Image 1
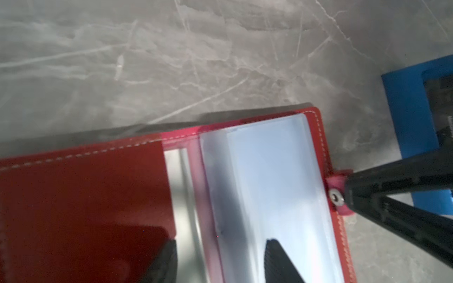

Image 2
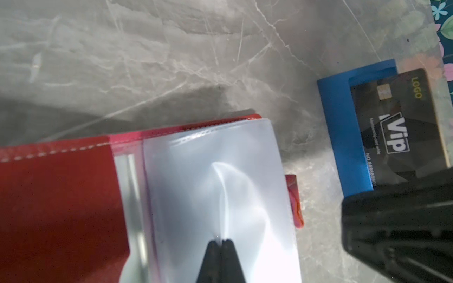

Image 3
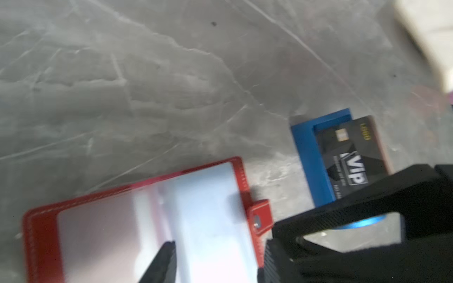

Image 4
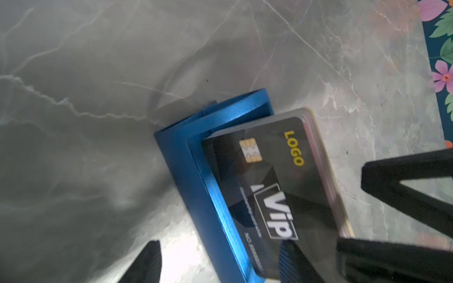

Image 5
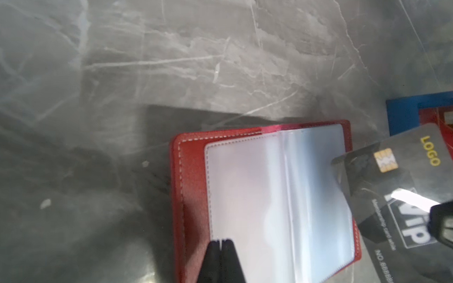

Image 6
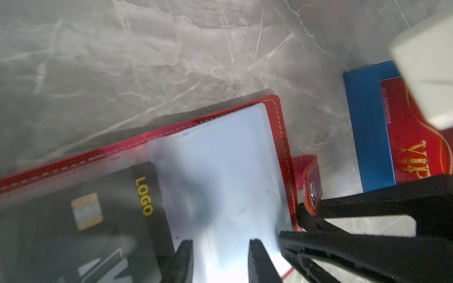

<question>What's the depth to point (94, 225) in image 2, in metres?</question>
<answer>0.091 metres or so.</answer>
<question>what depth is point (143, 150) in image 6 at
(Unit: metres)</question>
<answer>I'd say 0.106 metres.</answer>
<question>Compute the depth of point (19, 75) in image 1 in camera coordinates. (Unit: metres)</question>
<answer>Looks like 0.086 metres.</answer>
